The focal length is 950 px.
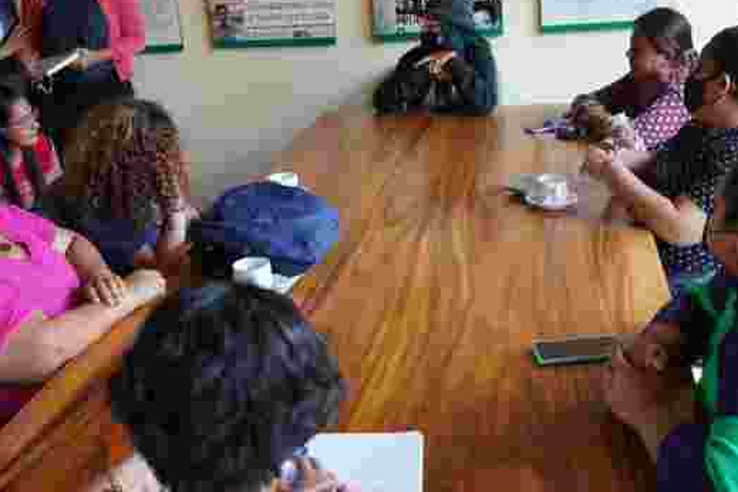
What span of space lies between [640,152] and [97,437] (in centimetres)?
158

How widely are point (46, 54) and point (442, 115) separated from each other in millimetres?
1775

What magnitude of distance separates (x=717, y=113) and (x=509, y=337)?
0.78m

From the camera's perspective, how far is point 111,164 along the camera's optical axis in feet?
6.84

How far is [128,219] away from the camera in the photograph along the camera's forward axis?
2097 millimetres

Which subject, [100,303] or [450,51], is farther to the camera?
[450,51]

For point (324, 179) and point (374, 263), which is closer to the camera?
point (374, 263)

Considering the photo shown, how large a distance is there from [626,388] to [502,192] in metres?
1.16

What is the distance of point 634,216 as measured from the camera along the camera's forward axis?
2.03 metres

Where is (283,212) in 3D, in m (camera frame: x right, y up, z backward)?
(-0.18, 0.07, -1.98)

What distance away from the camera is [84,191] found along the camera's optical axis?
211cm

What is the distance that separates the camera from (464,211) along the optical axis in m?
2.27

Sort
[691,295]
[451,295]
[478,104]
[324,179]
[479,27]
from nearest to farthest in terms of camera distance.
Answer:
[691,295] → [451,295] → [324,179] → [478,104] → [479,27]

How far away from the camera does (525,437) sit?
1.27 meters

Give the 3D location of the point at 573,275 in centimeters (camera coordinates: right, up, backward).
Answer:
(40, -6, -181)

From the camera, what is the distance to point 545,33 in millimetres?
4182

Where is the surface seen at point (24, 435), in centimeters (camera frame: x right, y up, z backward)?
(-49, -27, -138)

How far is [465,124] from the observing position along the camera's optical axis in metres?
3.28

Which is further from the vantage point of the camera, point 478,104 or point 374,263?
point 478,104

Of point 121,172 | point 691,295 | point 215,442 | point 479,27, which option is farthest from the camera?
point 479,27

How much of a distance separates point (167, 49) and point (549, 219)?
2.86 m

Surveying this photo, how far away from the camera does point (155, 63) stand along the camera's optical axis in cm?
456

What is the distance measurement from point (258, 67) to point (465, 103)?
1390 millimetres
